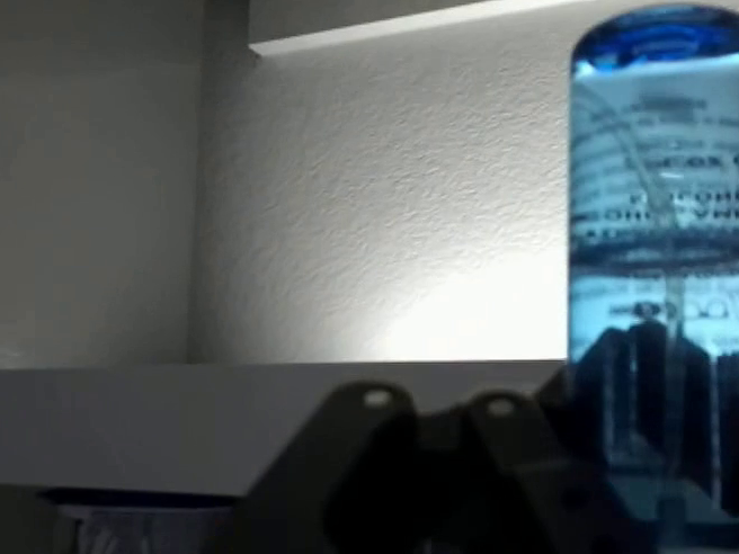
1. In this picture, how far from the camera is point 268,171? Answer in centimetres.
77.5 centimetres
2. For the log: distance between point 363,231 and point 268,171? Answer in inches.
4.7 inches
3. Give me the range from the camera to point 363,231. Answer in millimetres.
717 millimetres
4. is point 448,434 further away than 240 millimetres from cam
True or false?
False
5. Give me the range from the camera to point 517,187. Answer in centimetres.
65.8 centimetres
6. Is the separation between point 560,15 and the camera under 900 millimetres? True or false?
True
